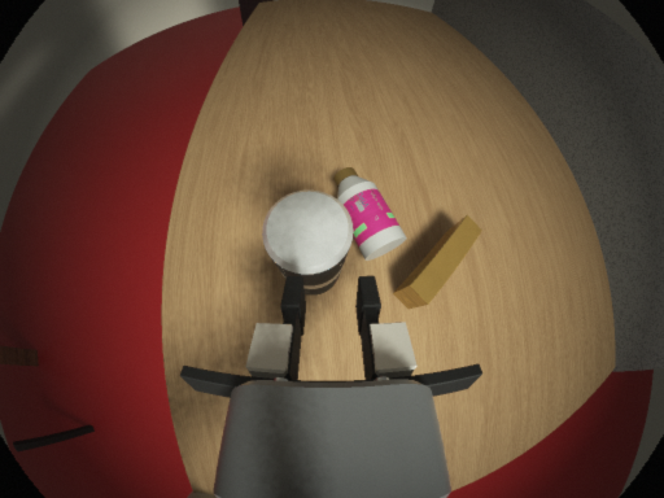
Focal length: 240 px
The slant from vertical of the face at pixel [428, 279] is 89°.
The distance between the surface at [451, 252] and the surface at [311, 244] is 16.0 cm.
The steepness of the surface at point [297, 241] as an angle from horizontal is 0°.
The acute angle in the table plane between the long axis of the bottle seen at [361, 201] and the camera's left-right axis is 65°.
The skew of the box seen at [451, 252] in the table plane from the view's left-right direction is 44°.
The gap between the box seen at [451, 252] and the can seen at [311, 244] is 6.8 cm.
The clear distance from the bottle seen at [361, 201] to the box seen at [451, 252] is 3.4 cm.
